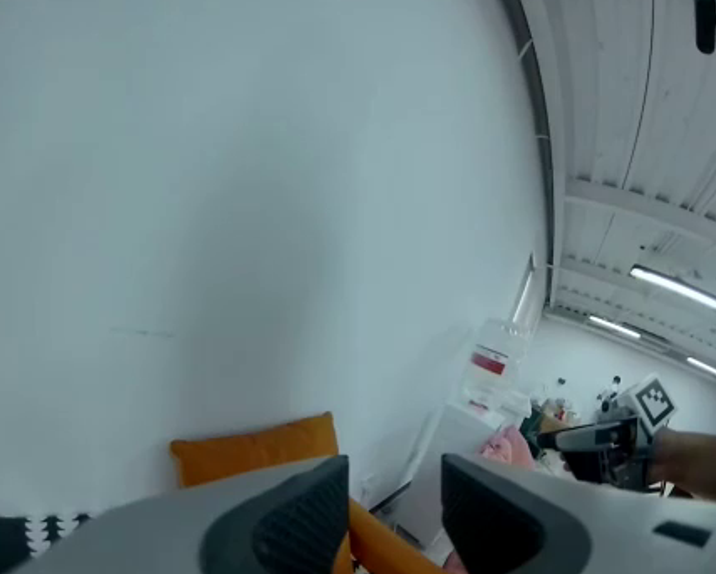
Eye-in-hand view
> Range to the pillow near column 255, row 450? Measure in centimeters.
42.1
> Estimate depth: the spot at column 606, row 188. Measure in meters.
1.588
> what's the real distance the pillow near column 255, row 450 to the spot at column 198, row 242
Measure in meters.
0.388
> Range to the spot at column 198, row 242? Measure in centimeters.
37.1
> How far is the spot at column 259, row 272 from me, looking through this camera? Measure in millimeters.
451
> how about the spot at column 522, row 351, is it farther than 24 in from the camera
yes
